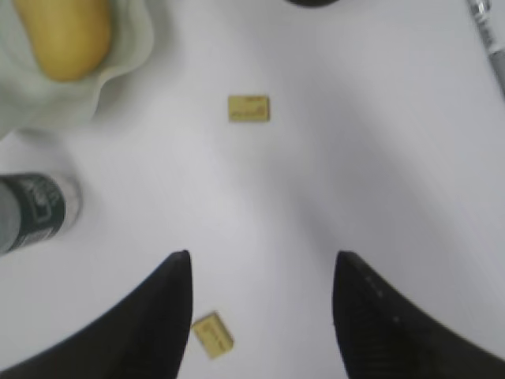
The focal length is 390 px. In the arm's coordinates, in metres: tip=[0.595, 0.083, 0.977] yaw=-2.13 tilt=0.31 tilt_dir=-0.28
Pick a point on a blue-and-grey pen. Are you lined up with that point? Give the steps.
Blue-and-grey pen: at (499, 59)
Spot straight below the gripper: (278, 197)
Offset right in the picture ≈ 0.169 m
Offset up in the picture ≈ 0.112 m
Picture right, in the arm's axes = (cos(yaw), sin(yaw)) = (cos(-2.13), sin(-2.13)) = (-0.531, -0.848)
Picture up, in the arm's axes = (-sin(yaw), cos(yaw)) = (0.848, -0.531)
Move = offset right × picture right + offset up × picture up = 0.169 × (-0.531, -0.848) + 0.112 × (0.848, -0.531) = (0.005, -0.203) m
New position = tip + move = (0.595, 0.083) + (0.005, -0.203) = (0.600, -0.120) m
Length of the move = √(0.005² + (-0.203)²) = 0.203 m
Lined up (within 0.02 m)? 0.203 ≥ 0.02, so no
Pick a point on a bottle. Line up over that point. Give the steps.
Bottle: at (41, 204)
Spot straight below the gripper: (278, 197)
Offset right in the picture ≈ -0.167 m
Offset up in the picture ≈ -0.002 m
Picture right, in the arm's axes = (cos(yaw), sin(yaw)) = (cos(-2.13), sin(-2.13)) = (-0.531, -0.848)
Picture up, in the arm's axes = (-sin(yaw), cos(yaw)) = (0.848, -0.531)
Move = offset right × picture right + offset up × picture up = -0.167 × (-0.531, -0.848) + (-0.002) × (0.848, -0.531) = (0.087, 0.143) m
New position = tip + move = (0.595, 0.083) + (0.087, 0.143) = (0.682, 0.226) m
Length of the move = √(0.087² + 0.143²) = 0.167 m
Lined up before the move (within 0.02 m)? 0.167 ≥ 0.02, so no
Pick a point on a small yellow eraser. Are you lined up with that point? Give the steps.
Small yellow eraser: at (216, 339)
Spot straight below the gripper: (278, 197)
Offset right in the picture ≈ -0.049 m
Offset up in the picture ≈ -0.117 m
Picture right, in the arm's axes = (cos(yaw), sin(yaw)) = (cos(-2.13), sin(-2.13)) = (-0.531, -0.848)
Picture up, in the arm's axes = (-sin(yaw), cos(yaw)) = (0.848, -0.531)
Move = offset right × picture right + offset up × picture up = -0.049 × (-0.531, -0.848) + (-0.117) × (0.848, -0.531) = (-0.073, 0.104) m
New position = tip + move = (0.595, 0.083) + (-0.073, 0.104) = (0.522, 0.187) m
Length of the move = √((-0.073)² + 0.104²) = 0.127 m
Lined up (within 0.02 m)? 0.127 ≥ 0.02, so no
